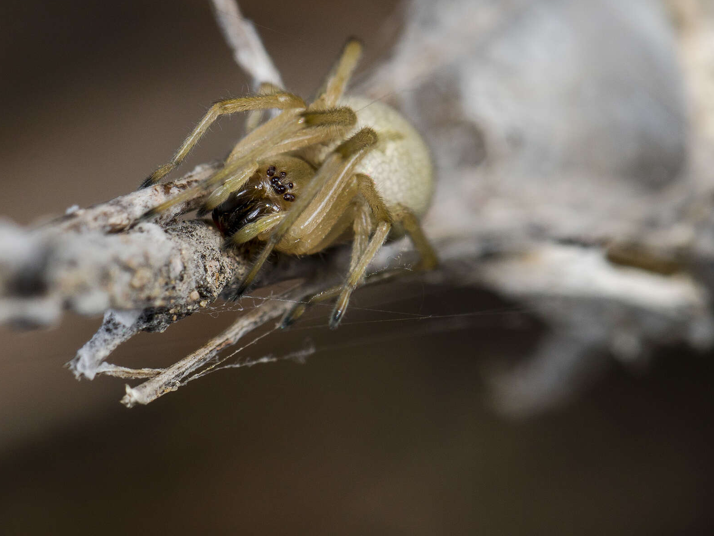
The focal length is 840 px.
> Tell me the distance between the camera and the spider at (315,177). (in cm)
~3.5cm
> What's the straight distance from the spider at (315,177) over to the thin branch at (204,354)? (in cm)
~0.8cm
